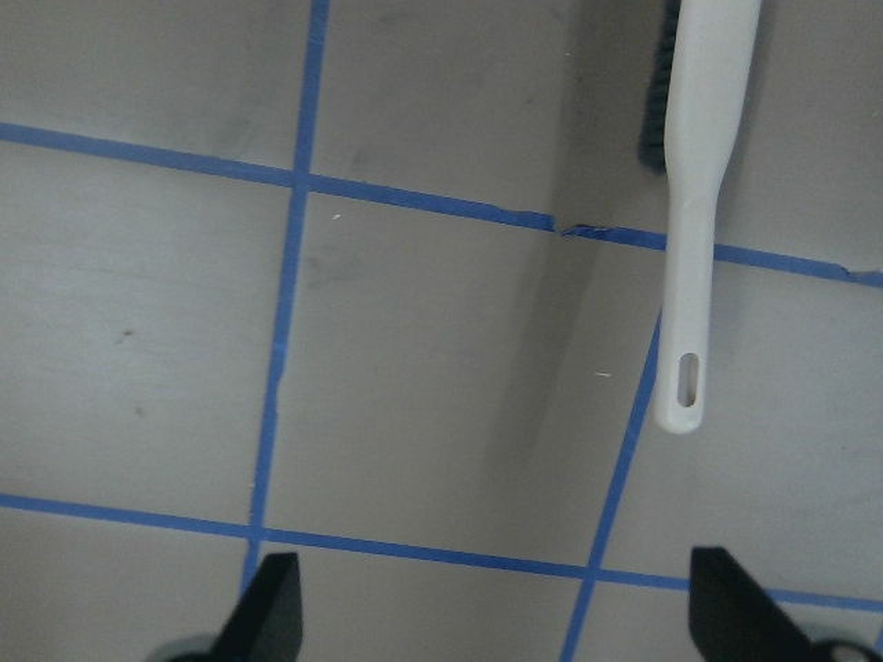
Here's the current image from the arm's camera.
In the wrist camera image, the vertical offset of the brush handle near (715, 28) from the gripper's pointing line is 19 centimetres up.
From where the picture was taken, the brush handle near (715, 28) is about 31 centimetres away.
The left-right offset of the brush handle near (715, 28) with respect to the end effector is 12 centimetres right.
